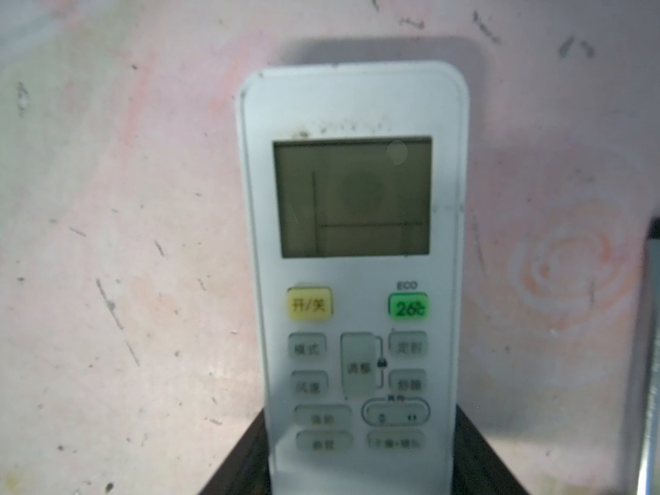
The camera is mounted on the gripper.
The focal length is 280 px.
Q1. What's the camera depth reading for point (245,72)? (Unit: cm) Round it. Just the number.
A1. 8

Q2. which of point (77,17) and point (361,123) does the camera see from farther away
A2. point (77,17)

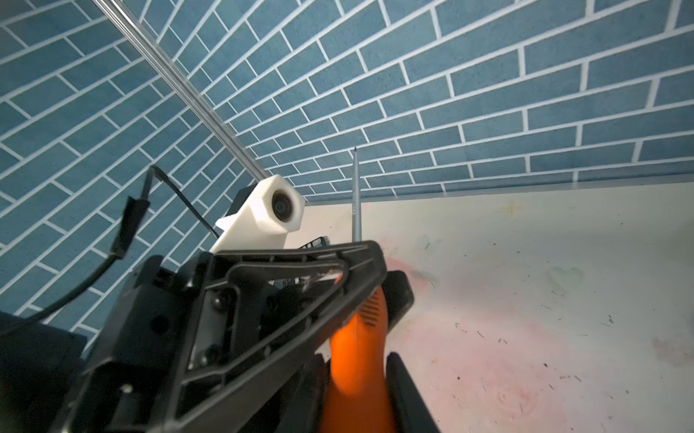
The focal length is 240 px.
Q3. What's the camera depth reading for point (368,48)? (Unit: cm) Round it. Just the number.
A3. 39

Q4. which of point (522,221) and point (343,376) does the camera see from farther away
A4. point (522,221)

